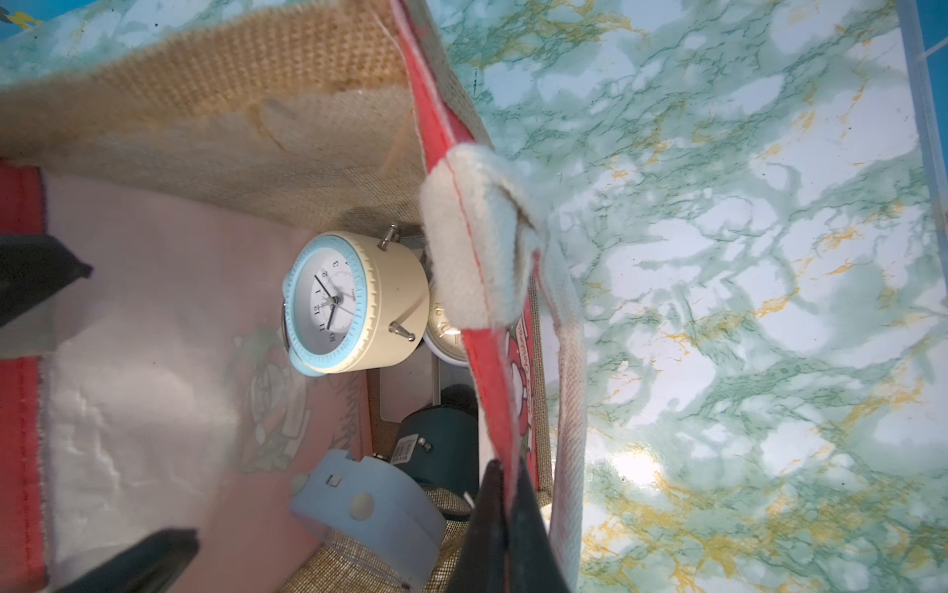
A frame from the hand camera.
Relative to the gripper, the clock @ 353,282 is on the left.
In this image, the depth of the clock @ 353,282 is roughly 203 mm.
